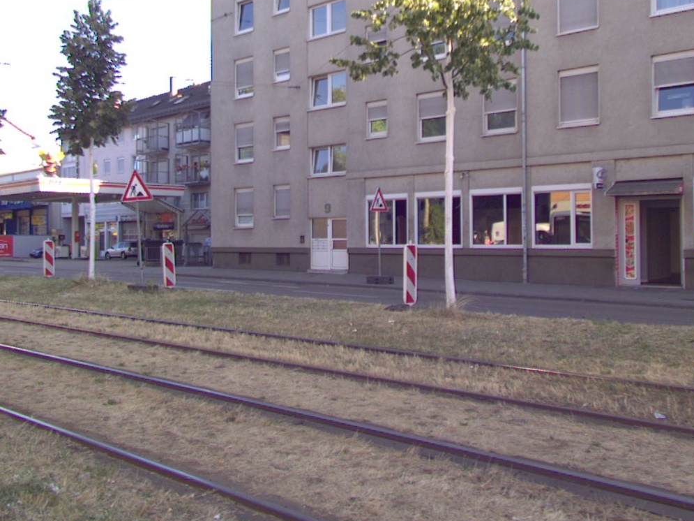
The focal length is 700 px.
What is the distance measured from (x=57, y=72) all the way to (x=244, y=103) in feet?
39.7

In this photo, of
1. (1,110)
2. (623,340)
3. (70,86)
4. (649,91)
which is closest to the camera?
(623,340)

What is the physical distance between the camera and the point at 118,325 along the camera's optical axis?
11688 mm

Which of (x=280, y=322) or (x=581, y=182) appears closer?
(x=280, y=322)

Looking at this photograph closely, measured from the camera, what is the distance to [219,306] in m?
14.0

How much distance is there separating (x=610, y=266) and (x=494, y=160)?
184 inches

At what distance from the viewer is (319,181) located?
2665cm

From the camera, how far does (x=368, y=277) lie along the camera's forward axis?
81.4 feet

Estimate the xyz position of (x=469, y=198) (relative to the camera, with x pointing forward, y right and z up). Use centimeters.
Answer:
(2260, 394, 196)

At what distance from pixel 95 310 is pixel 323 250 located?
1366 centimetres

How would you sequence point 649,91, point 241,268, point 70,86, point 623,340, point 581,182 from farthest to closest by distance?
point 241,268 → point 581,182 → point 649,91 → point 70,86 → point 623,340

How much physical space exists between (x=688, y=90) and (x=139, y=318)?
1870 cm

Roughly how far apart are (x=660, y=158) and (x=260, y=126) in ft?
51.1

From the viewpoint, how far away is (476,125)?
22273 millimetres

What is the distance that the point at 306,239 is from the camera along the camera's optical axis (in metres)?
27.0

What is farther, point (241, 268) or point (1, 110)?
point (241, 268)

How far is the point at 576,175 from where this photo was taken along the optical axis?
20.4 meters

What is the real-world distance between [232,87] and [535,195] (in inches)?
570

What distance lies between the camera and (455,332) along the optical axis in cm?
977

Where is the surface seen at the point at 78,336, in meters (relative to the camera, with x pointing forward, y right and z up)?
(10.26, -3.97, -1.08)

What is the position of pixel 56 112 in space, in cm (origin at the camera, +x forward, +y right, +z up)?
(1724, -737, 364)

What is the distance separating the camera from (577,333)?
944 cm

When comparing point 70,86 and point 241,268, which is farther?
point 241,268
